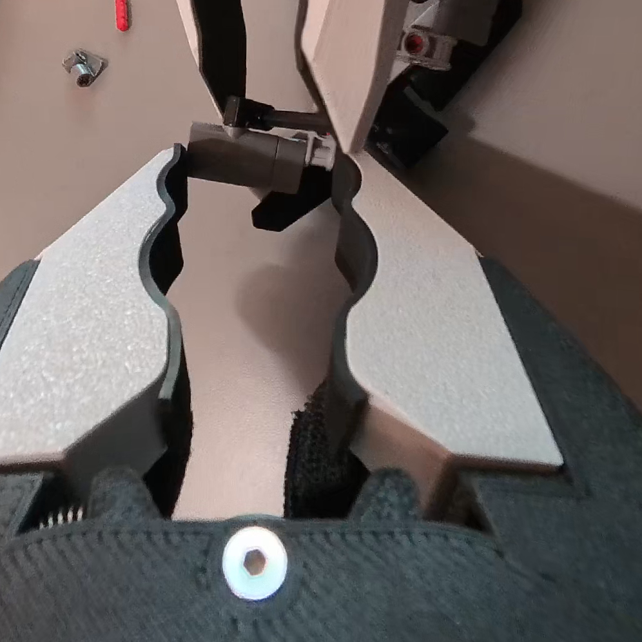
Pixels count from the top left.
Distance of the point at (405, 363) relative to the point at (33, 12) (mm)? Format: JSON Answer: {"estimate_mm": 246}
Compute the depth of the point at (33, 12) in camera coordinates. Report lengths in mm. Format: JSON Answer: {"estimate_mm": 205}
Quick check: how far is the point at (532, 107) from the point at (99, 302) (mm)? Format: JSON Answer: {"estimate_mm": 129}
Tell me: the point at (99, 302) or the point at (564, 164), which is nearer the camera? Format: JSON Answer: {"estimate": "point at (99, 302)"}
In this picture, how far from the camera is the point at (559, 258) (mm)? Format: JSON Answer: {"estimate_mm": 146}
